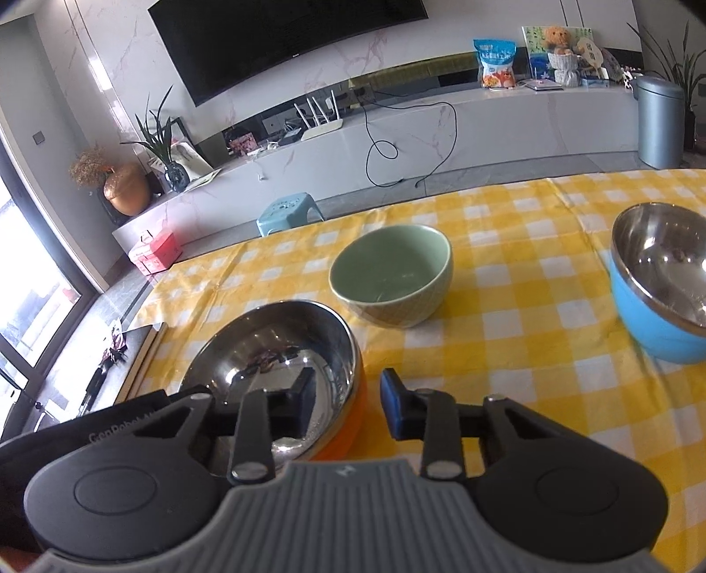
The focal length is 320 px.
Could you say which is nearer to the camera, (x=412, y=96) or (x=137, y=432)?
(x=137, y=432)

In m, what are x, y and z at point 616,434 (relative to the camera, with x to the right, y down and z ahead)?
(0.162, 0.083, 0.137)

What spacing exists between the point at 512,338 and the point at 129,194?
2198 millimetres

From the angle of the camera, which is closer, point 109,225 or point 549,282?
point 549,282

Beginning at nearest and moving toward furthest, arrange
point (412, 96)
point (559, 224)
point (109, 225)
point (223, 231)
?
1. point (559, 224)
2. point (412, 96)
3. point (223, 231)
4. point (109, 225)

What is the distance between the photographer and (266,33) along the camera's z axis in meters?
1.095

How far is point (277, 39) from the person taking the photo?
111.5 centimetres

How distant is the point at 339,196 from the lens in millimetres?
1470

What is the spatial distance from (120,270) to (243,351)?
2451 mm

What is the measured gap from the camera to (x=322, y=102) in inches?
53.93

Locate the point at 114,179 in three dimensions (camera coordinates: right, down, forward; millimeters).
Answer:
(-1452, -740, 1597)

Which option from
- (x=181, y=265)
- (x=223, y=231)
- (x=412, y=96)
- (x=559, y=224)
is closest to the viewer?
(x=559, y=224)

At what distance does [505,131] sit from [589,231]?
3.750 ft

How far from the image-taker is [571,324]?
0.205m

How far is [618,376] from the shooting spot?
161 mm

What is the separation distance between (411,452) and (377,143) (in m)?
1.322

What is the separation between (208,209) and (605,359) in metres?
1.795

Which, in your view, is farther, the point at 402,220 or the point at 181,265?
the point at 181,265

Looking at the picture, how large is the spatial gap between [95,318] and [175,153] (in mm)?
1194

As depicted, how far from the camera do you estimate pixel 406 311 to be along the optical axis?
0.220 m

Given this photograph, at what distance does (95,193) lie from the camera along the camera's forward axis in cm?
176.0

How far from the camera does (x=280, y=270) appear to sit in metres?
0.395

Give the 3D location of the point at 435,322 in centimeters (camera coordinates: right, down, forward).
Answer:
(7.0, 1.9, 25.8)
